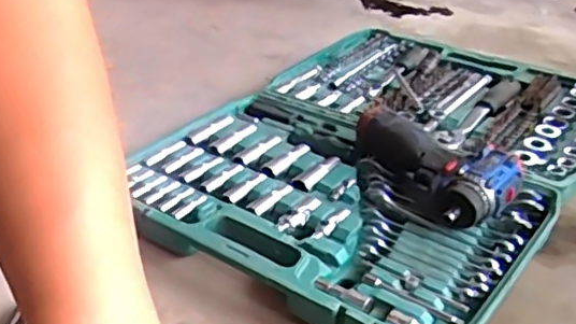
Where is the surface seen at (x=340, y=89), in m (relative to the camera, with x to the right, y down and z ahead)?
(0.078, -0.108, 0.991)

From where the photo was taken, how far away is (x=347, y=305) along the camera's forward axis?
0.576 m

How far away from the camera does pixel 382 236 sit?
675mm

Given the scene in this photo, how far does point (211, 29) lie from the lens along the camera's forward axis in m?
1.323

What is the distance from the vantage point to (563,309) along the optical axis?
640 millimetres

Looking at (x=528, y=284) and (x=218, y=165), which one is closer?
(x=528, y=284)

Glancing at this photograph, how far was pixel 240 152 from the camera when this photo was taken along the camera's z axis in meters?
0.837

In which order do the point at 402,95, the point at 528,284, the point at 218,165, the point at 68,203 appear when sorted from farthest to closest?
the point at 402,95
the point at 218,165
the point at 528,284
the point at 68,203

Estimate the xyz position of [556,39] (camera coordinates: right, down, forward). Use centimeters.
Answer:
(52.5, -23.9, 130.4)

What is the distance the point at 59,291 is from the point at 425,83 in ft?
2.618

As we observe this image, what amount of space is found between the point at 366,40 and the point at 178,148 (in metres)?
0.441

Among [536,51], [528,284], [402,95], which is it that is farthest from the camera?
[536,51]

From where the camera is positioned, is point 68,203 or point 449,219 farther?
point 449,219

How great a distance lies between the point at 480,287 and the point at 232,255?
0.787ft

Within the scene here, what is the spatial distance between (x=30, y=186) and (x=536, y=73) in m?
0.904

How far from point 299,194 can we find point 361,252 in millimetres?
115

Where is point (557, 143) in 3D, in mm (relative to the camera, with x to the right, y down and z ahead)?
(347, -23, 852)

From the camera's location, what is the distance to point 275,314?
2.058 feet

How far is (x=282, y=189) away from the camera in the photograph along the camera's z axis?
2.442ft

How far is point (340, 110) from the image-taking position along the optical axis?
3.022ft

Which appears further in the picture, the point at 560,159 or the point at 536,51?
the point at 536,51

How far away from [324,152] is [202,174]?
15.8 cm

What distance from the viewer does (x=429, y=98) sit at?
0.937 metres
